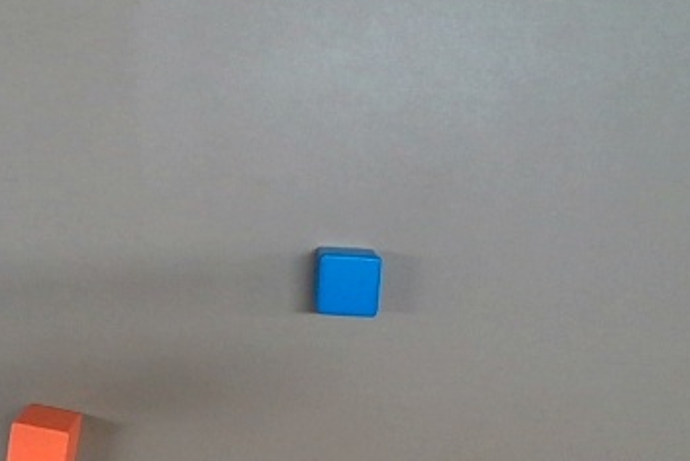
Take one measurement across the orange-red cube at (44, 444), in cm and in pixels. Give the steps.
Real span ~ 5.4 cm
Endpoints: (11, 438), (75, 450)
Apparent span = sqrt((75 - 11)**2 + (450 - 438)**2) = 65 px
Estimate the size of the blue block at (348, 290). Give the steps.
Real span ~ 5.4 cm
Endpoints: (348, 248), (348, 314)
Apparent span = 314 - 248 = 66 px
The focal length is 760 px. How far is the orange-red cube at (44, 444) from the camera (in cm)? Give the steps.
Depth = focal length * real span / apparent span = 760 * 5.4 / 65 = 63.1 cm
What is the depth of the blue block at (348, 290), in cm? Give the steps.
Depth = focal length * real span / apparent span = 760 * 5.4 / 66 = 62.2 cm
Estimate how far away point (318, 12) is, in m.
0.62
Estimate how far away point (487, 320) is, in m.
0.67
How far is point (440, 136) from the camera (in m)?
0.64
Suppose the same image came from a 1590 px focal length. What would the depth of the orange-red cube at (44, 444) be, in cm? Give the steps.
Depth = focal length * real span / apparent span = 1590 * 5.4 / 65 = 132.1 cm
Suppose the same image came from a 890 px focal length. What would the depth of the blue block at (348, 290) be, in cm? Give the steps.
Depth = focal length * real span / apparent span = 890 * 5.4 / 66 = 72.8 cm
